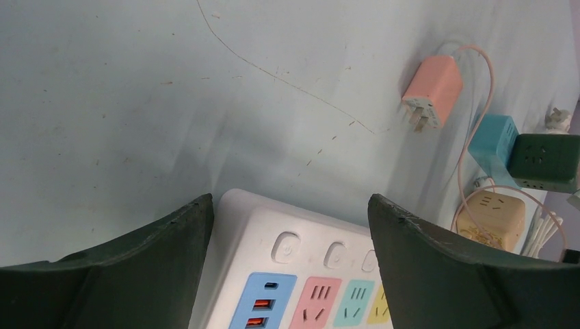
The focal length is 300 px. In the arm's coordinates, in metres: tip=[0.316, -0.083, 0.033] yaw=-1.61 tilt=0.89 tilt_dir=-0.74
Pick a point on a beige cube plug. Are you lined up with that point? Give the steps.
Beige cube plug: pixel (498, 209)
Going straight down, the gripper lands at: (282, 199)
Error right in the image ≈ 0.307 m
Error up in the image ≈ -0.081 m
Image right, in the arm's axes = (cos(yaw), sin(yaw)) = (cos(-1.61), sin(-1.61)) = (-0.039, -0.999)
Image up, in the arm's axes = (-sin(yaw), cos(yaw)) = (0.999, -0.039)
Move = error right * image right + error up * image up = 0.307 * (-0.039, -0.999) + (-0.081) * (0.999, -0.039) = (-0.093, -0.304) m
Goal = tip + move = (0.316, -0.083) + (-0.093, -0.304) = (0.223, -0.387) m
Distance to move = sqrt((-0.093)^2 + (-0.304)^2) = 0.318 m
Lined up (within 0.02 m)? 0.318 >= 0.02, so no
